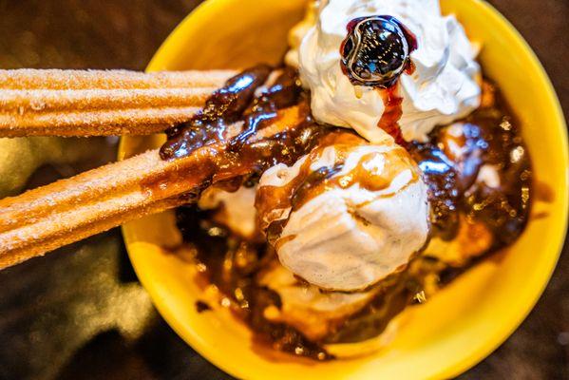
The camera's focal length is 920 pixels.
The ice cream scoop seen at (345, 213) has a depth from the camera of 26.9 centimetres.
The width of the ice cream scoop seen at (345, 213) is 5.1 centimetres.
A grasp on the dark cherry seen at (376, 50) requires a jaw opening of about 2.1 centimetres.
